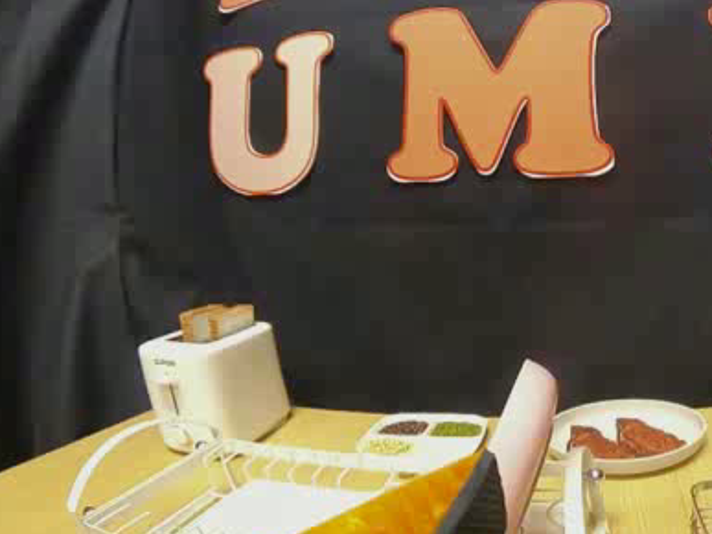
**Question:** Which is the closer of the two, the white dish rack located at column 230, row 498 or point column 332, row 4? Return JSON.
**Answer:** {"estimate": "white dish rack located at column 230, row 498"}

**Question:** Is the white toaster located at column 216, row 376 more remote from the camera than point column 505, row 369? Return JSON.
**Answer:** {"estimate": false}

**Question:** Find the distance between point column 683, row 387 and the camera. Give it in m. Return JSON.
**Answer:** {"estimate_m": 0.765}

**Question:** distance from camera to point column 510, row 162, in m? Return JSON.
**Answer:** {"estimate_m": 0.840}

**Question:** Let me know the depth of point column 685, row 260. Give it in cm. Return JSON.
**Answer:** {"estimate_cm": 74.4}

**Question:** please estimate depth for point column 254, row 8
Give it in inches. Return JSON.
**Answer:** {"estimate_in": 40.4}

